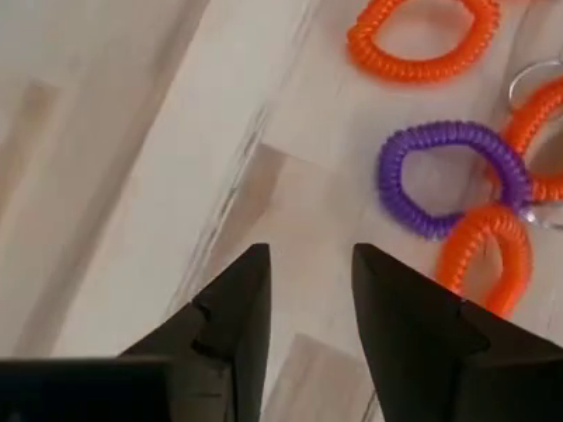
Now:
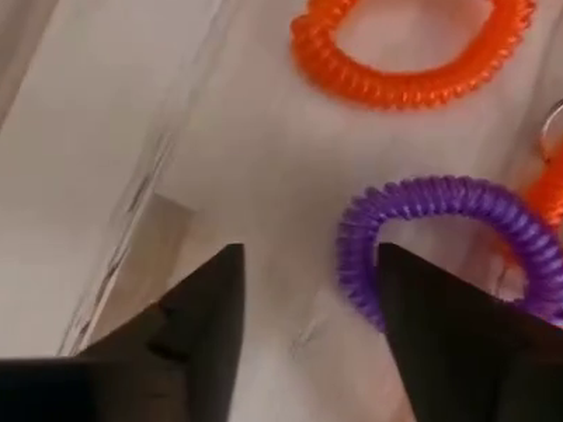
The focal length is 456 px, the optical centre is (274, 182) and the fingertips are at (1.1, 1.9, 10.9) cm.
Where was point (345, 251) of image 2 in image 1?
[382, 173]
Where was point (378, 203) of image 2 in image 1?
[403, 140]
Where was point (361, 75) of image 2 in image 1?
[392, 62]
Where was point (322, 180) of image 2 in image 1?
[367, 129]
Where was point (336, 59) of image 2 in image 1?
[375, 53]
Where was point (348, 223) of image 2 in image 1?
[384, 154]
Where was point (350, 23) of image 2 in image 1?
[383, 30]
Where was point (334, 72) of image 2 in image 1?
[374, 61]
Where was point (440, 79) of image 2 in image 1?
[442, 62]
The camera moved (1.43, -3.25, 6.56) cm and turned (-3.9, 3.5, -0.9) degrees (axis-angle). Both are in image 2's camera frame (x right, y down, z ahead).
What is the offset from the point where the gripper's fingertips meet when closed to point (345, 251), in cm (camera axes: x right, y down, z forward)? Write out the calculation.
Same point in image 1: (382, 173)
Lens distortion: small
With the camera's turn undone = (382, 173) rotated by (3.9, -3.5, 0.9) degrees = (354, 144)
Parallax in y = 144 − 251 = -107 px
Pixels from centre = 144 − 182 = -38 px
Depth = (focal length × move down − pixels from centre × move ahead) ÷ parallax = (456 × (-3.25) − (-38) × 6.56) ÷ (-107) = (-1482 − (-249.28)) ÷ (-107) = -1232.72 ÷ (-107) = 11.5 cm
Right of the camera = (x − centre x) × depth ÷ focal length = (345 − 274) × 11.5 ÷ 456 = 1.8 cm
Down from the camera = (y − centre y) × depth ÷ focal length = (251 − 182) × 11.5 ÷ 456 = 1.7 cm
From the fingertips = (right, down, depth) − fingertips = (1.8, 1.7, 11.5) − (1.1, 1.9, 10.9) = (0.7, -0.2, 0.6) cm
Between the fingers? maybe
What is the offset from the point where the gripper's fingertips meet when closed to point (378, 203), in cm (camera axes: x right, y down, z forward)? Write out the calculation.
Same point in image 1: (403, 140)
Lens distortion: small
With the camera's turn undone = (403, 140) rotated by (3.9, -3.5, 0.9) degrees = (375, 111)
Parallax in y = 111 − 203 = -92 px
Pixels from centre = 111 − 182 = -71 px
Depth = (focal length × move down − pixels from centre × move ahead) ÷ parallax = (456 × (-3.25) − (-71) × 6.56) ÷ (-92) = (-1482 − (-465.76)) ÷ (-92) = -1016.24 ÷ (-92) = 11.0 cm
Right of the camera = (x − centre x) × depth ÷ focal length = (378 − 274) × 11.0 ÷ 456 = 2.5 cm
Down from the camera = (y − centre y) × depth ÷ focal length = (203 − 182) × 11.0 ÷ 456 = 0.5 cm
From the fingertips = (right, down, depth) − fingertips = (2.5, 0.5, 11.0) − (1.1, 1.9, 10.9) = (1.4, -1.4, 0.1) cm
Between the fingers? maybe
